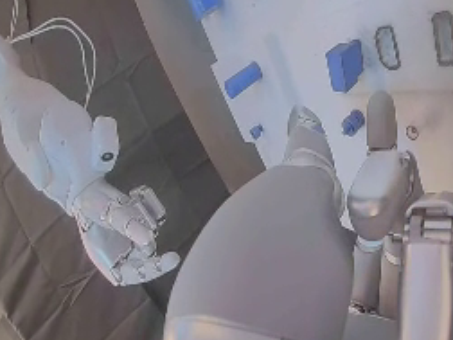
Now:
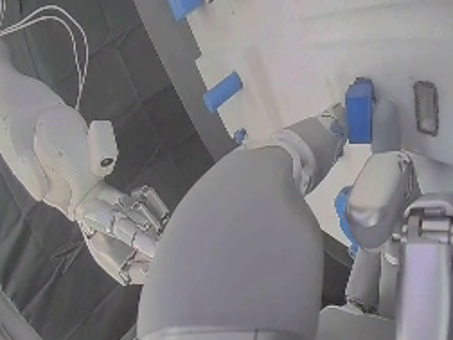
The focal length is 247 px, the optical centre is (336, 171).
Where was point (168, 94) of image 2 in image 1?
[176, 124]
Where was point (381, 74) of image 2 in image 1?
[401, 18]
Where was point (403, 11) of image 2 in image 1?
out of view
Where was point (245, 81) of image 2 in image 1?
[264, 68]
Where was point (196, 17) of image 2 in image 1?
[213, 21]
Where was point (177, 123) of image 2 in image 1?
[186, 153]
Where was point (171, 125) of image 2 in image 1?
[180, 155]
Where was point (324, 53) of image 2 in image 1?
[346, 15]
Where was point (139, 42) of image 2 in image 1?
[148, 73]
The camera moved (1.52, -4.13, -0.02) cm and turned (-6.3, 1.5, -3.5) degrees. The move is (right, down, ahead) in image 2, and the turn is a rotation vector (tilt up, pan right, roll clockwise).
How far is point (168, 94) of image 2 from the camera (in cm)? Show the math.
Match in image 1: (176, 124)
Lens distortion: too large to triangulate
Estimated depth ≈ 88.1 cm
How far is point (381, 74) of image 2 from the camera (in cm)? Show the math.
Match in image 1: (401, 18)
Lens distortion: too large to triangulate
Estimated depth ≈ 12.0 cm
